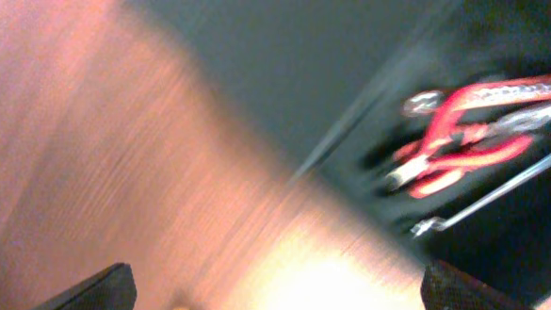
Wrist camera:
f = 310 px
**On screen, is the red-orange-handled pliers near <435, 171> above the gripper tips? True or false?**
true

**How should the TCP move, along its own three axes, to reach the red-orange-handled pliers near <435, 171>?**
13.2cm right, 4.3cm down, 16.2cm forward

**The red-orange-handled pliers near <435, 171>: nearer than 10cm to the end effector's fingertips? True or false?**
false

